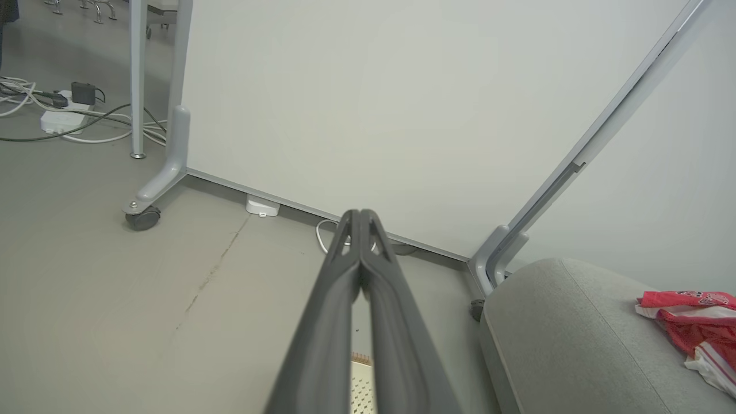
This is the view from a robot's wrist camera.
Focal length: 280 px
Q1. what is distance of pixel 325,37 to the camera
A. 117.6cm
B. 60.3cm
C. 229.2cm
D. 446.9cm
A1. B

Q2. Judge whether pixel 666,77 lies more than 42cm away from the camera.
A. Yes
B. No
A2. A

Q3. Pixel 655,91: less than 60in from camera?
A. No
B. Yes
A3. B

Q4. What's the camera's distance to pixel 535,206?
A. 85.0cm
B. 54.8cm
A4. A

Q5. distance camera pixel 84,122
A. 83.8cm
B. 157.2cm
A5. A

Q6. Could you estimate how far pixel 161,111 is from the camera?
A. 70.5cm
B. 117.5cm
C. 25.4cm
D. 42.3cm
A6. B

